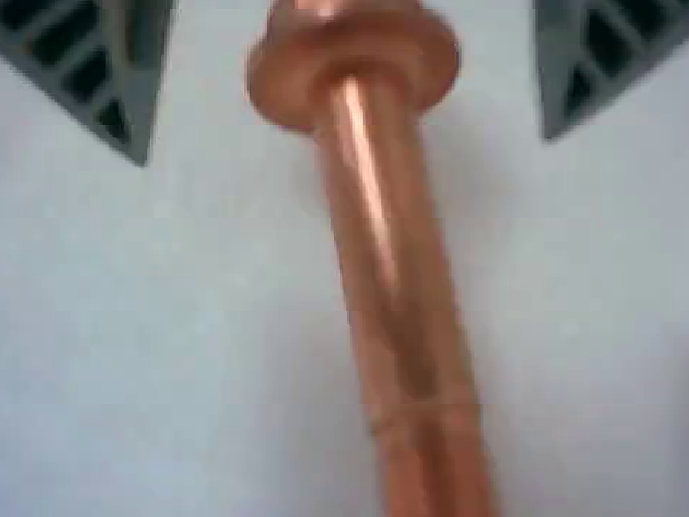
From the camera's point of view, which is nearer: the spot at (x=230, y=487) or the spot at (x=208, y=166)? The spot at (x=208, y=166) is nearer.
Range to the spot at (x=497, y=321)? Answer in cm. It's about 15.7 cm away.
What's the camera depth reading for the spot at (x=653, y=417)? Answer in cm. It's about 17.6 cm away.
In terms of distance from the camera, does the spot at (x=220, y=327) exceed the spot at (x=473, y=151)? yes
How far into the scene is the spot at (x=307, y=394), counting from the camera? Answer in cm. 16.7 cm, roughly.
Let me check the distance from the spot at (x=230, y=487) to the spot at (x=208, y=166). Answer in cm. Roughly 10.0 cm in a straight line.
